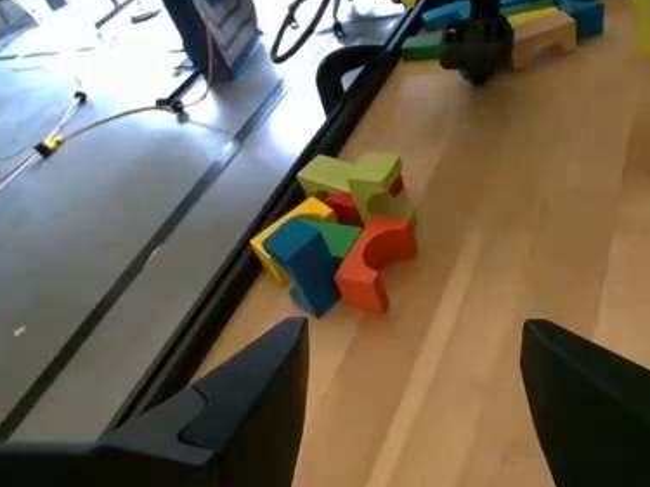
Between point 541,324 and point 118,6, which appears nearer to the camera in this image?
point 541,324

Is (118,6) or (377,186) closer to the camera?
(377,186)

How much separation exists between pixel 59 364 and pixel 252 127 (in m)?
1.254

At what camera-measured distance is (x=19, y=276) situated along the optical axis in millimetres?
2209

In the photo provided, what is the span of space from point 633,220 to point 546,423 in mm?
317

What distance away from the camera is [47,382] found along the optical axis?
1.732 metres

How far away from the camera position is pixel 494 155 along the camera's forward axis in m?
0.450

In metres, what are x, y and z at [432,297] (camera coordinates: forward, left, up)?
(0.366, -0.071, -0.035)

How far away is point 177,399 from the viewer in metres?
0.072

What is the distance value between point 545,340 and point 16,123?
3.815 metres

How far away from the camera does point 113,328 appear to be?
1.816 m

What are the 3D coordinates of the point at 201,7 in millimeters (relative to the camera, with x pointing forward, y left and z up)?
(2743, 591, 1137)

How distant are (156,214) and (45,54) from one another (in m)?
2.608

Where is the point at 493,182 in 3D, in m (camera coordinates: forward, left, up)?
(0.427, -0.130, 0.047)

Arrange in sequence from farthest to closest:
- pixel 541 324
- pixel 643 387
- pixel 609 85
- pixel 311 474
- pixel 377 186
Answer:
pixel 609 85 → pixel 377 186 → pixel 311 474 → pixel 541 324 → pixel 643 387

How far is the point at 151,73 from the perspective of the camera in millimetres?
3266

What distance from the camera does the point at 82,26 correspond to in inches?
161.14

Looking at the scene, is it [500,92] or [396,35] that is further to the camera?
[396,35]

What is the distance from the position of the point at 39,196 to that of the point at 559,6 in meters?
2.599

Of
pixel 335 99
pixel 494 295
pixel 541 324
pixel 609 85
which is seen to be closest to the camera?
pixel 541 324

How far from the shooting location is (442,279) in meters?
0.375

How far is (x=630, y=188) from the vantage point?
377mm

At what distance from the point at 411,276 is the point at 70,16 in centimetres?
457.1
